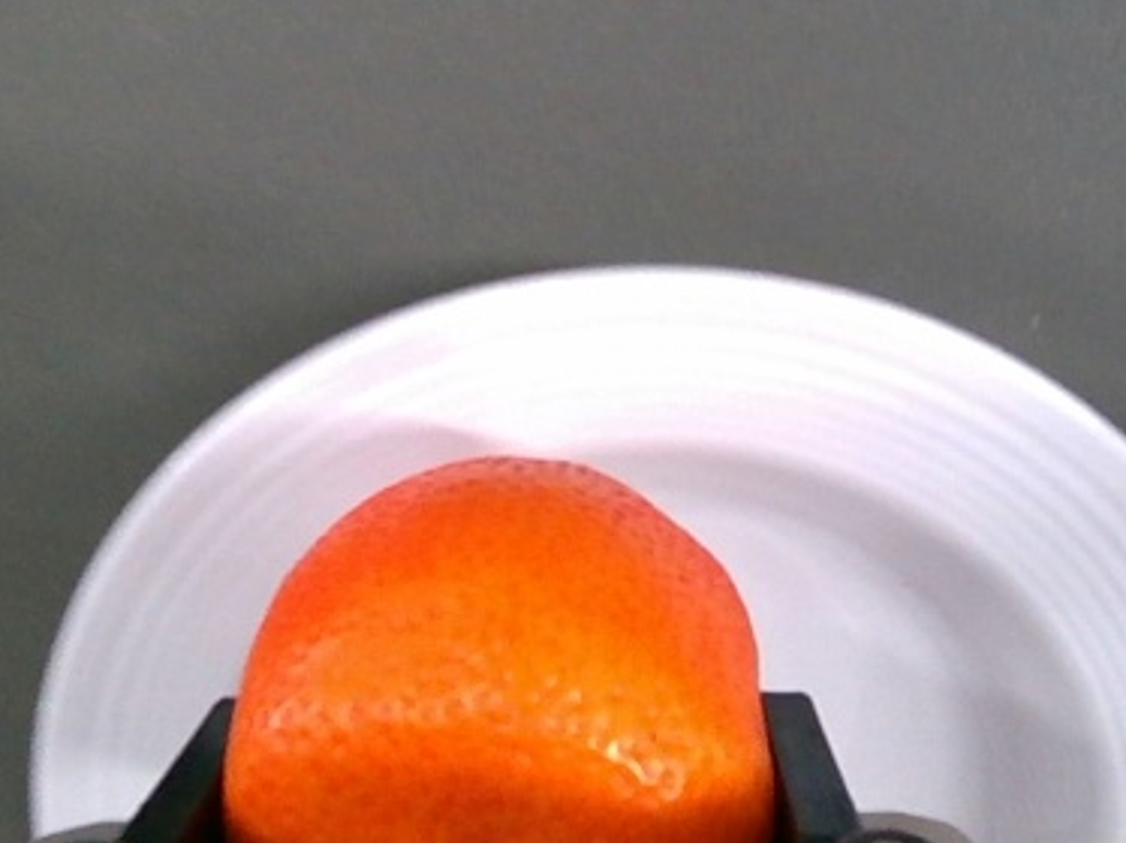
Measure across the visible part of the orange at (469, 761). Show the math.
True size ≈ 6.0 cm
Edges: (224, 761), (769, 761)
Size in pixels = 769 − 224 = 545 px
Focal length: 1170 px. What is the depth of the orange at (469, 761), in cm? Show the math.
Distance = focal length × true size / size in pixels = 1170 × 6.0 / 545 = 12.9 cm
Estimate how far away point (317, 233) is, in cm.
21.3
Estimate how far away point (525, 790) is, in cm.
11.8
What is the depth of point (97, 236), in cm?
21.4
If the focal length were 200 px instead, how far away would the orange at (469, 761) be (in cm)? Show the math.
Distance = focal length × true size / size in pixels = 200 × 6.0 / 545 = 2.2 cm
